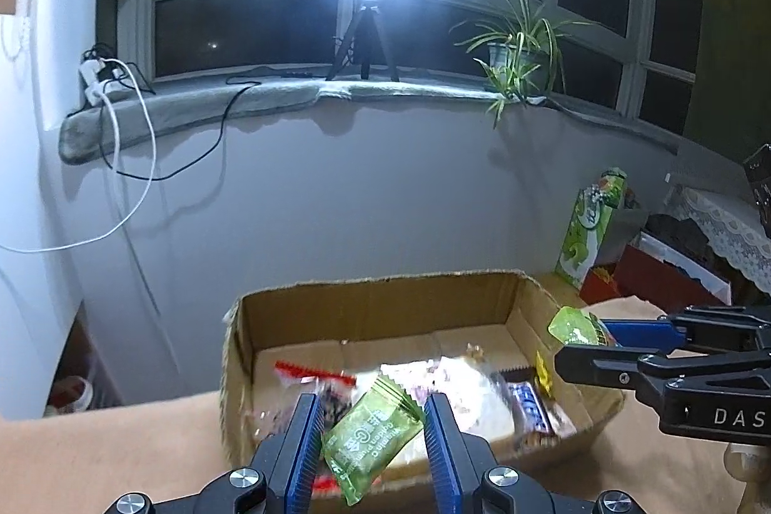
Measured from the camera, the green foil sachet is 0.115m away.
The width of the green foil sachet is 0.021m.
